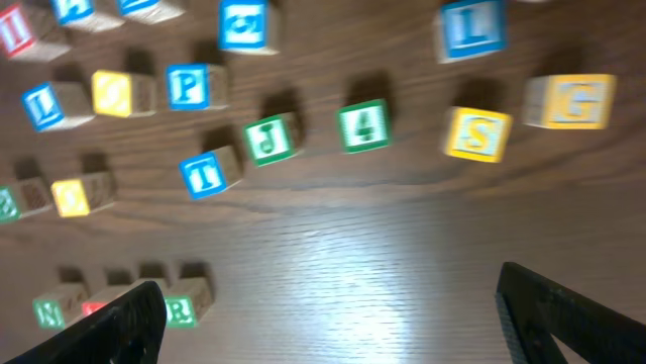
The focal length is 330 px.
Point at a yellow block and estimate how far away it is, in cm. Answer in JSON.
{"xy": [480, 126], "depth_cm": 19.6}
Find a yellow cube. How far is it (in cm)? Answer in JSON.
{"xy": [568, 97], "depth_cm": 18.4}
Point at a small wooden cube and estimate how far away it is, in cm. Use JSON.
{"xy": [57, 304], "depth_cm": 30.4}
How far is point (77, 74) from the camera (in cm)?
27.5
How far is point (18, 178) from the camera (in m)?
0.314
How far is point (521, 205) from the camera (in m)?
0.231
